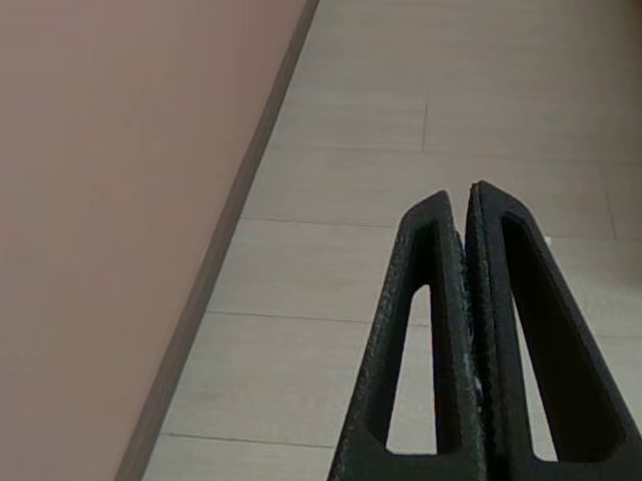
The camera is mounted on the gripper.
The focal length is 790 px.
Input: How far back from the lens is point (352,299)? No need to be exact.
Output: approx. 103 centimeters
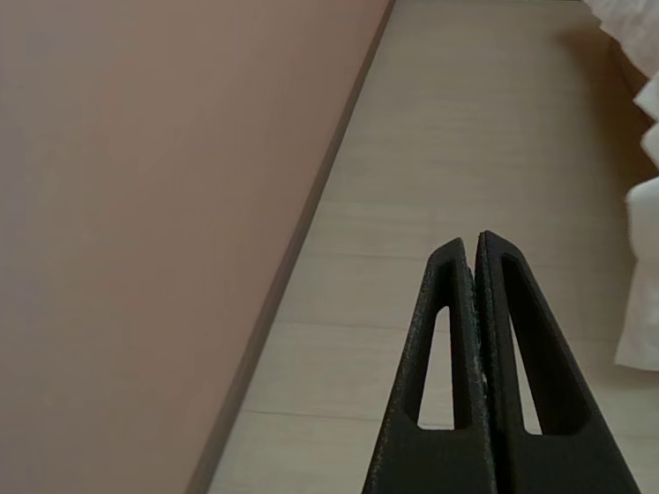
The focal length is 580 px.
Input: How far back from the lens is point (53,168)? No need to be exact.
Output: approx. 50 centimeters
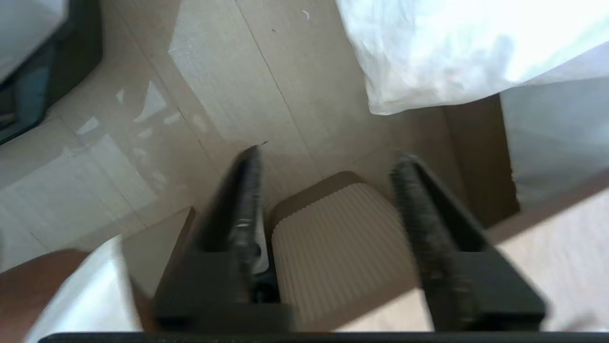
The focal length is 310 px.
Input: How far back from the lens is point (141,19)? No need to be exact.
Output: approx. 58 centimeters
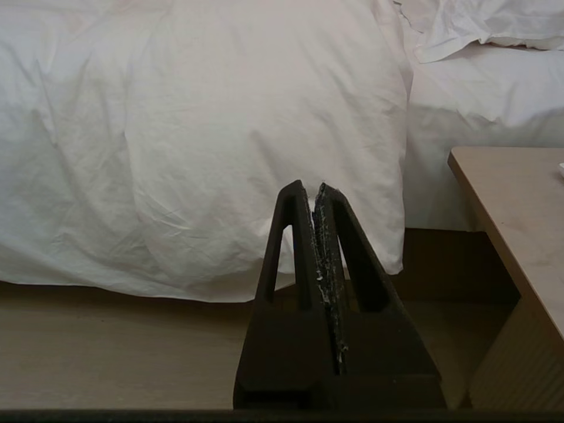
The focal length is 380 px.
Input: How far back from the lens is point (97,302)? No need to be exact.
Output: approx. 90 centimeters
